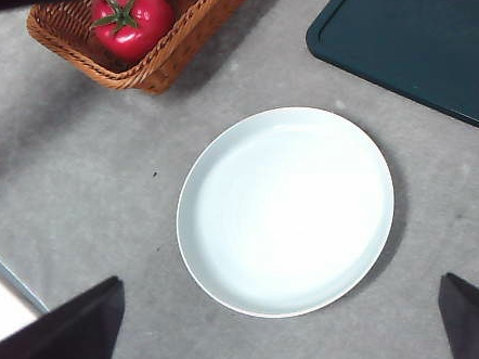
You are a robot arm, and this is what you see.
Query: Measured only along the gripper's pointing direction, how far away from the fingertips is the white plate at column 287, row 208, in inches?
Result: 10.7
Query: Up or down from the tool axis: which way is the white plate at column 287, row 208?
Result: down
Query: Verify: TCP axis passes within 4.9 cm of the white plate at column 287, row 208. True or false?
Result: False
